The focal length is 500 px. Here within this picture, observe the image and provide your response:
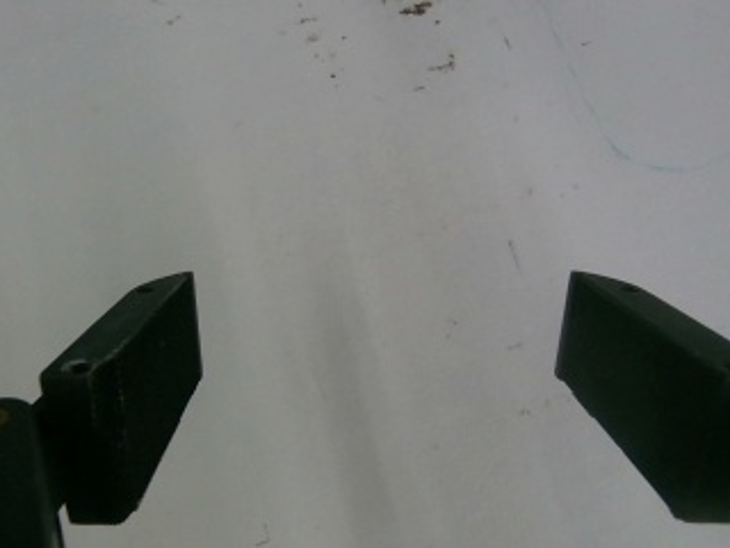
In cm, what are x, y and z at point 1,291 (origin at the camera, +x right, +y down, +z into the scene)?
(-15.4, 0.7, 19.9)

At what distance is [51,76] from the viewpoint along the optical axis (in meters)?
0.221

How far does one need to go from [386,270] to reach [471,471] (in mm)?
89

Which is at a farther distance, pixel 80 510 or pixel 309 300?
pixel 309 300

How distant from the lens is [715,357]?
0.237 ft

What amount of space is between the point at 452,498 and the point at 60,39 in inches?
10.65

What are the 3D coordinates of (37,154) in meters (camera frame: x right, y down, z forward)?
(-0.147, -0.054, 0.213)

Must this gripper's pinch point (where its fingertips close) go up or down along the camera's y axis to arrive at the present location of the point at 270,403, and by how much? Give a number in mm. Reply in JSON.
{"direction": "down", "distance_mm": 46}

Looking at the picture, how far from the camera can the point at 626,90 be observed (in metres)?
0.246

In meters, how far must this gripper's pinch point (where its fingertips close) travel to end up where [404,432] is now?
0.109

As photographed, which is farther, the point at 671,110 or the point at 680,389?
the point at 671,110

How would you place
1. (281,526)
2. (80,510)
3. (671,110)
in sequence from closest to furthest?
(80,510), (281,526), (671,110)

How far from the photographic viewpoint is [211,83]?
227 mm

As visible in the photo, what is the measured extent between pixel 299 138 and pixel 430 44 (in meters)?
0.080

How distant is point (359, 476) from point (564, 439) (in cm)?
8.6

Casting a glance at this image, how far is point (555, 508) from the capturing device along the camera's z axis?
8.03 inches

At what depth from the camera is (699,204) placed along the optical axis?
0.780ft

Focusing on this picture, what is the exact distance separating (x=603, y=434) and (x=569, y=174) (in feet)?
0.378

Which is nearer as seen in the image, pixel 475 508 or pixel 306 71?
pixel 475 508

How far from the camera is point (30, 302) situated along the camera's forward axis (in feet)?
0.655

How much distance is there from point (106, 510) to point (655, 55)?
0.293 m

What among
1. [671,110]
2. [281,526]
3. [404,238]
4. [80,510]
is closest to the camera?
[80,510]

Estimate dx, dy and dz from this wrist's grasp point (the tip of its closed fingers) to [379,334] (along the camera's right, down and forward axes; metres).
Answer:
(0.004, 0.019, 0.098)

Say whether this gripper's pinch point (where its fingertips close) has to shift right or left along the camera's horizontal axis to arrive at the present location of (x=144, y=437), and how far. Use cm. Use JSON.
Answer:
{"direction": "left", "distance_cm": 3.6}

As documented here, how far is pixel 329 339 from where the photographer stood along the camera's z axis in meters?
0.209

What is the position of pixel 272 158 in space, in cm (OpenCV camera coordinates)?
(-4.2, -5.2, 22.2)

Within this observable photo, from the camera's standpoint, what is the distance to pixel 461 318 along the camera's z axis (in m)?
0.216
